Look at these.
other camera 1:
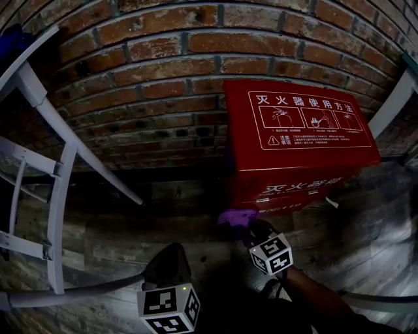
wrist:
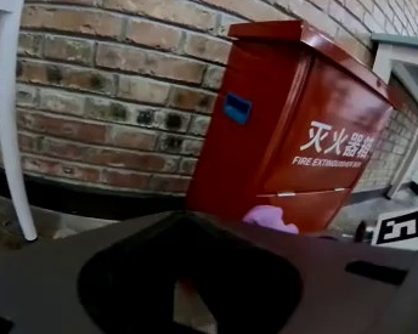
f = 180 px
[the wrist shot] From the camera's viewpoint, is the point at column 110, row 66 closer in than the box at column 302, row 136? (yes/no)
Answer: no
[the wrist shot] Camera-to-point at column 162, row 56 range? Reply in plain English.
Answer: Roughly 31.3 centimeters.
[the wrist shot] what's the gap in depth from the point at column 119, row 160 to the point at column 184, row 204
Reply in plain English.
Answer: My estimate is 12.2 centimeters.
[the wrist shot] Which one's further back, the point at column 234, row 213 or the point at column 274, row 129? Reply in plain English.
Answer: The point at column 234, row 213 is deeper.
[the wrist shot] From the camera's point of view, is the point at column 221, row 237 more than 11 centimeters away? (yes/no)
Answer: no
